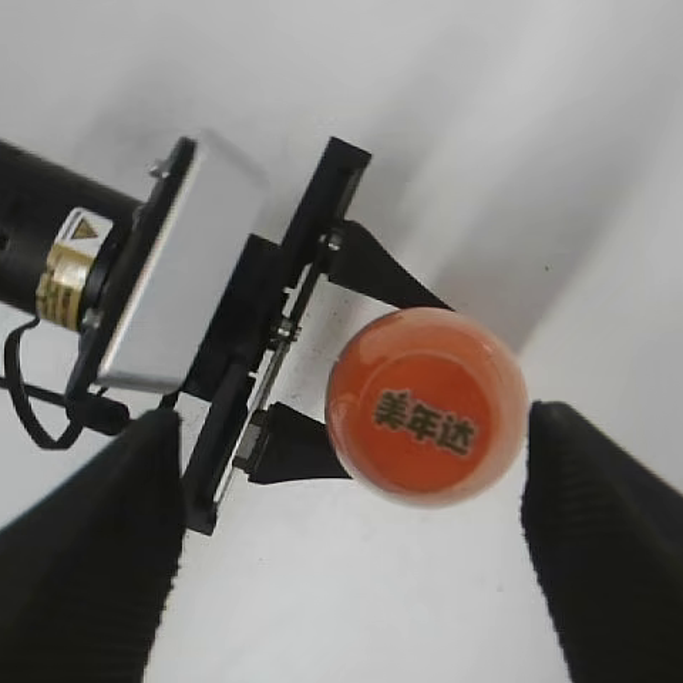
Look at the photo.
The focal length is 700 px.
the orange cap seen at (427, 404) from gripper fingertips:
4 cm
